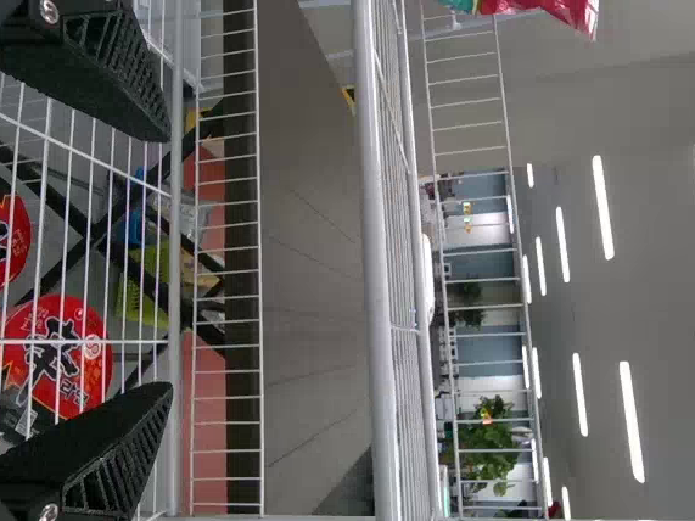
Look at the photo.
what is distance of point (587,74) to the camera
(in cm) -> Around 149 cm.
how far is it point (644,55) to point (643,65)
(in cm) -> About 4 cm apart.
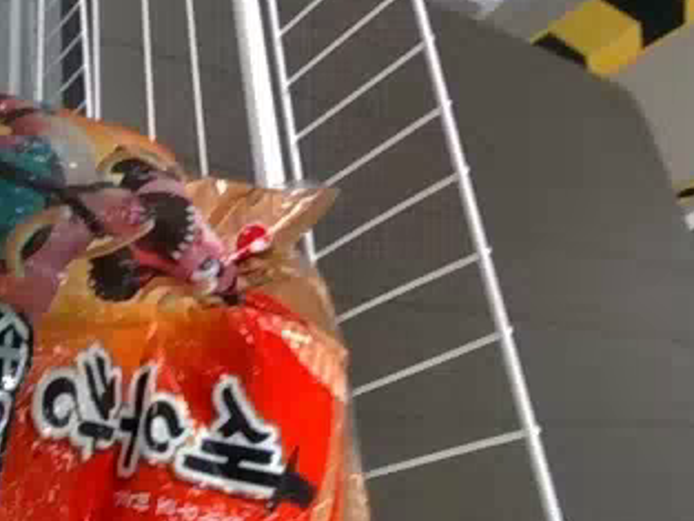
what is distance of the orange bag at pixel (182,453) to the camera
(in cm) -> Around 26 cm.
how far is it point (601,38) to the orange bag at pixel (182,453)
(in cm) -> About 138 cm apart.
